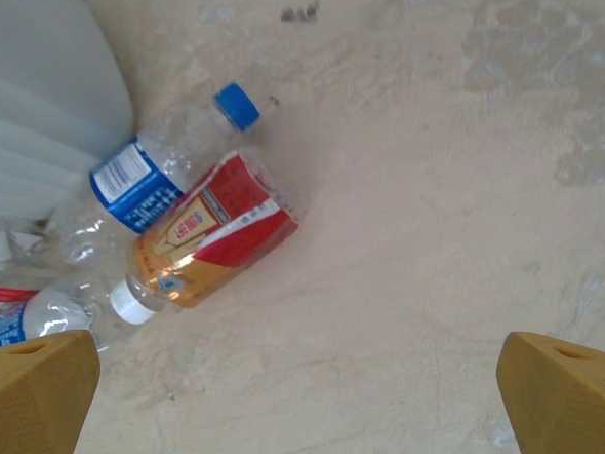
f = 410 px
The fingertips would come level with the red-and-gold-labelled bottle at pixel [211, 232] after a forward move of 12.6cm.
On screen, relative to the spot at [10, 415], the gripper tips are higher.
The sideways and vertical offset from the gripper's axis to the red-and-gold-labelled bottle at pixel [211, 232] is 4.9cm to the left and 4.3cm down.
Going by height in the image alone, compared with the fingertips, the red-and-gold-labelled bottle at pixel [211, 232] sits higher.
